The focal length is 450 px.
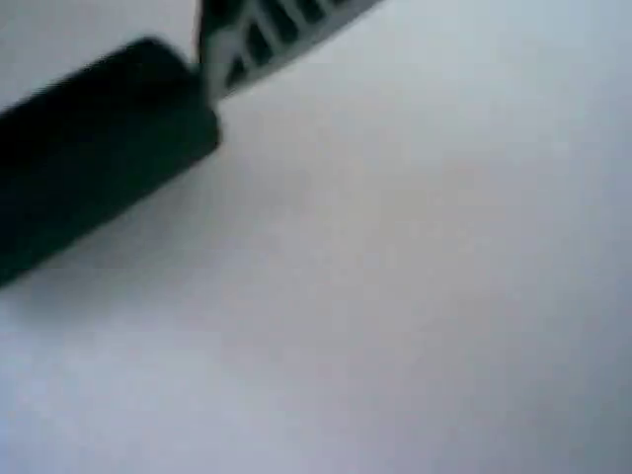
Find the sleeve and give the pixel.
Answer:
[89,158]

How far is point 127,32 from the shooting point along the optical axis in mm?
126
